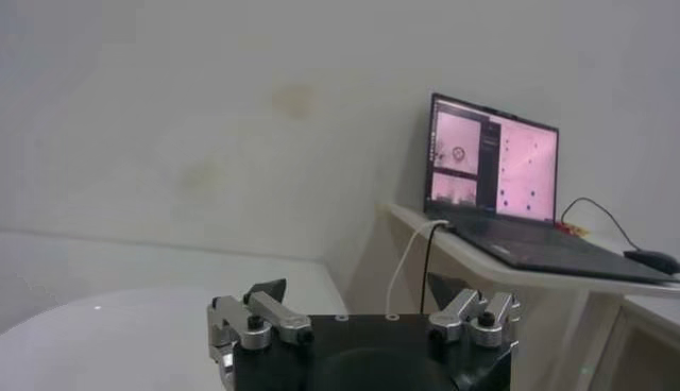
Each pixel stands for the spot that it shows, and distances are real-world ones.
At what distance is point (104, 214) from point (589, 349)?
1.067 metres

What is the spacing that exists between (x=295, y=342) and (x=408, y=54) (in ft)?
2.317

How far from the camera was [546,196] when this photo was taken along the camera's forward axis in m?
0.815

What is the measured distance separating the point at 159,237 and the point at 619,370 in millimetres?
1270

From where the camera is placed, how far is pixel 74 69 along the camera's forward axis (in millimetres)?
573

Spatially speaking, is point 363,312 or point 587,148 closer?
point 363,312

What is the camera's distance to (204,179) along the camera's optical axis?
0.662 metres

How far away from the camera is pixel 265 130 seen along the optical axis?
2.218 feet

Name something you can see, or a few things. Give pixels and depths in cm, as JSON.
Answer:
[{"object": "laptop", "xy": [499, 175], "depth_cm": 77.3}]

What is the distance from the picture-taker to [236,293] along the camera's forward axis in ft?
1.818

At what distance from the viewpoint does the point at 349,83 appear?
2.309 ft

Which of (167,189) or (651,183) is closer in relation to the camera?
(167,189)

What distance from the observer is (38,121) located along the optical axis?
22.47 inches

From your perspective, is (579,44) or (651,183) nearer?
(579,44)

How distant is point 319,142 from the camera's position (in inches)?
28.08

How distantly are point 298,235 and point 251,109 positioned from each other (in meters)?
0.269

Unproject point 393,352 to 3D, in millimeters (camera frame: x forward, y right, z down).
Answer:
(137, 20, 59)

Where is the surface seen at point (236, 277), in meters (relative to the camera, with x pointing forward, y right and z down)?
(0.607, -0.184, 0.131)
